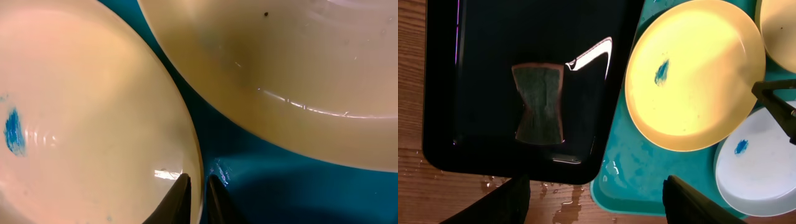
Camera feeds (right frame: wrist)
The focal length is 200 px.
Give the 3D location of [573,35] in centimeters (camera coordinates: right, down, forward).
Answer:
(-2.8, -8.8, 22.9)

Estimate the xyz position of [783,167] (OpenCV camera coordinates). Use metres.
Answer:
(0.300, 0.088, 0.322)

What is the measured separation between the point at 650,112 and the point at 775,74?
0.19 m

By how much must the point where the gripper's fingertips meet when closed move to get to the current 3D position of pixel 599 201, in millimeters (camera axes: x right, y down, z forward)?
(3, 95, 197)

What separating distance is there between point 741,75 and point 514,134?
305mm

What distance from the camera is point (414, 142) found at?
23.8 centimetres

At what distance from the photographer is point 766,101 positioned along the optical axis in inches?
9.16

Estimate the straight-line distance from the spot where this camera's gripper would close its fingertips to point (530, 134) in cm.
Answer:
15.7

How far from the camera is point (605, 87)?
25.1 centimetres

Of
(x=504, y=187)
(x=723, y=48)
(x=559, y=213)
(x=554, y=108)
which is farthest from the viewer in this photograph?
(x=559, y=213)

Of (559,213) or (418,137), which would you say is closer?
(418,137)

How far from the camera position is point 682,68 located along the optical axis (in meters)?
0.26

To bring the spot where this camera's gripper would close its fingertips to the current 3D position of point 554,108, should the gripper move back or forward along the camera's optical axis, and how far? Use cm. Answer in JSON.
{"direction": "forward", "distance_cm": 13.3}

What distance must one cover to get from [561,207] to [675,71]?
0.25 meters

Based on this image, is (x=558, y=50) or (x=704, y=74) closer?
(x=558, y=50)

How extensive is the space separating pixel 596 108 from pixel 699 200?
0.644 feet

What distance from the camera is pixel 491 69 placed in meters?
0.23

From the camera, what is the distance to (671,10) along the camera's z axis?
0.22 metres

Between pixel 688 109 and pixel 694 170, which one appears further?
pixel 694 170

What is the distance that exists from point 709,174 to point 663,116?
0.449 feet

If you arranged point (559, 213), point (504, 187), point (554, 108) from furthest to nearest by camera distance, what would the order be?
point (559, 213), point (554, 108), point (504, 187)

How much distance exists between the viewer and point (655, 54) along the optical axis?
247 millimetres

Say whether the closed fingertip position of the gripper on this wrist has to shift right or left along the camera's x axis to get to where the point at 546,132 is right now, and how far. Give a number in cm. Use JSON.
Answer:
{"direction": "left", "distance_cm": 5.8}

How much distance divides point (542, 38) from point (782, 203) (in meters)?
0.44

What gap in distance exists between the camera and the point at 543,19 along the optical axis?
8.67 inches

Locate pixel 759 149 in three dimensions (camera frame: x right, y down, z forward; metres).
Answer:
(0.251, 0.058, 0.310)

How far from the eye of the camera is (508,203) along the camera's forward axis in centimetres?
7.2
